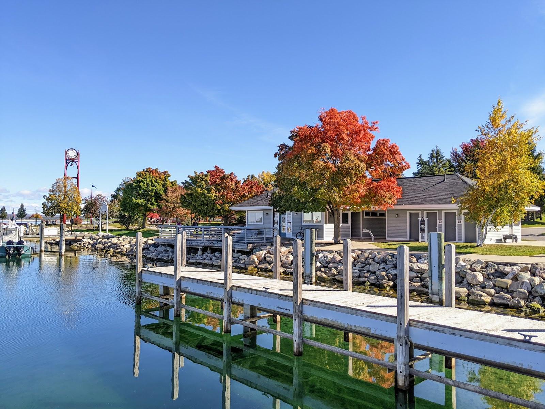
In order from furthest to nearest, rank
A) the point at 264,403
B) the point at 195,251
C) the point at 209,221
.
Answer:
the point at 209,221 > the point at 195,251 > the point at 264,403

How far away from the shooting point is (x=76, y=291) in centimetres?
1844

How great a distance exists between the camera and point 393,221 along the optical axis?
27.8 meters

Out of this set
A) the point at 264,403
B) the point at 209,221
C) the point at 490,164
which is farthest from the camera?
the point at 209,221

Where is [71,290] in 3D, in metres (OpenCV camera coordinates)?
(-9.51, 4.09, 18.67)

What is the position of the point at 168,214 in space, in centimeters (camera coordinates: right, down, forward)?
(-1299, 130, 4919)

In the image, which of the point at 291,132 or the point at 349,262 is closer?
the point at 349,262

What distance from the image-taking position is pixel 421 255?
1912cm

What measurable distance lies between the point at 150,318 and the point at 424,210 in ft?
62.5

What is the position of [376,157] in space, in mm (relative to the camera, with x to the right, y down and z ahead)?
(6357, -2840, 24078)

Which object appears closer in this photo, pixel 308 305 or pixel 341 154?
pixel 308 305

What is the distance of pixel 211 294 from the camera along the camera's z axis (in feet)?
37.9

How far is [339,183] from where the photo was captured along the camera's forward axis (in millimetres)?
22359

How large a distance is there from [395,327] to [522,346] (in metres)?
2.03

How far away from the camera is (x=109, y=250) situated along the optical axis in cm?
3681

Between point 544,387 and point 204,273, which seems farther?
point 204,273

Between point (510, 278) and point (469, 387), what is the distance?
34.5 feet

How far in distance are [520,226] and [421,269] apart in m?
14.7

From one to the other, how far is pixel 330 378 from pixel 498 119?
18.0 m

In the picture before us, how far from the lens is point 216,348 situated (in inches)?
428

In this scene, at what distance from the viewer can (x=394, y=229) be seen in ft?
91.0

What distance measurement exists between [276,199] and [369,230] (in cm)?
744

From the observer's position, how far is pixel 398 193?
24547mm
